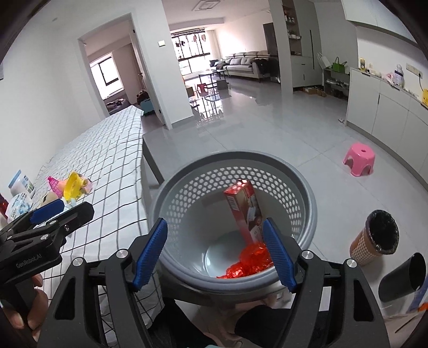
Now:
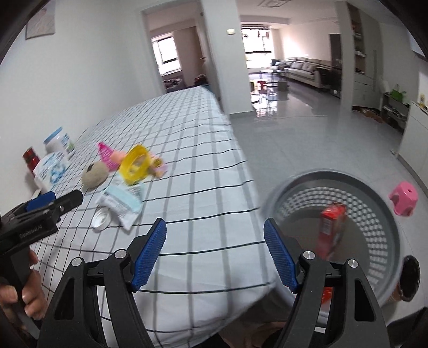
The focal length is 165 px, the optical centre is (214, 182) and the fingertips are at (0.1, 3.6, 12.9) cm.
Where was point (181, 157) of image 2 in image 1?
[103, 174]
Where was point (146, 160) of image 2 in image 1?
[78, 182]
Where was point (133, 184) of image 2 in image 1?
[71, 203]
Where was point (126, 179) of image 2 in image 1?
[67, 201]
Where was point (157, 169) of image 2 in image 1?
[85, 188]
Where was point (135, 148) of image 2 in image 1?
[71, 175]
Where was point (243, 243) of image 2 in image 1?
[129, 223]
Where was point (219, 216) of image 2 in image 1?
[118, 209]
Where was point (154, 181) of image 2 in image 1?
[85, 197]
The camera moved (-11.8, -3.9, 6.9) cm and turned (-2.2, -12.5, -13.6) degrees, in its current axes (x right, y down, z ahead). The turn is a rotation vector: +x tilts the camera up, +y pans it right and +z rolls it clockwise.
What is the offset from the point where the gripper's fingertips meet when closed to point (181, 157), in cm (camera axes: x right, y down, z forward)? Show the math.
Match in image 1: (103, 174)
Lens distortion: too large to triangulate
Estimated depth: about 31.9 cm
Right of the camera: about -6.5 cm
Down from the camera: about -5.0 cm
From the fingertips = (right, down, depth) - fingertips = (-6.5, -5.0, 31.9) - (0.1, 3.6, 12.9) = (-6.6, -8.6, 19.0) cm
Between the fingers? no
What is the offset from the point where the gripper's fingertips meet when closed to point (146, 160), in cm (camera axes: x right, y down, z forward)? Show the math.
Match in image 1: (78, 182)
Lens distortion: too large to triangulate
Estimated depth: about 27.7 cm
Right of the camera: about -12.2 cm
Down from the camera: about -4.0 cm
From the fingertips = (right, down, depth) - fingertips = (-12.2, -4.0, 27.7) - (0.1, 3.6, 12.9) = (-12.3, -7.6, 14.8) cm
Between the fingers? no
